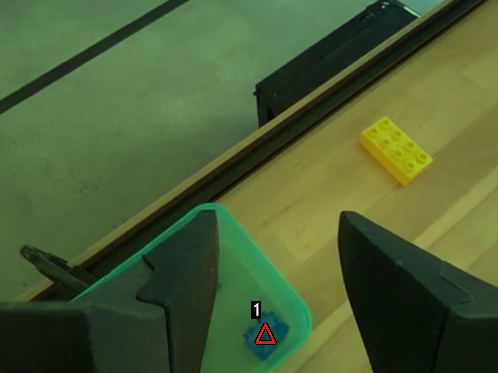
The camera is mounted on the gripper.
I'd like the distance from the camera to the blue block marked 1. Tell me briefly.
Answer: 27.1 centimeters, roughly.
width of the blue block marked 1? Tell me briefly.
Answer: Around 2.1 centimeters, I'd say.
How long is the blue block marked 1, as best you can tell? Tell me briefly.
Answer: Probably 3.2 centimeters.
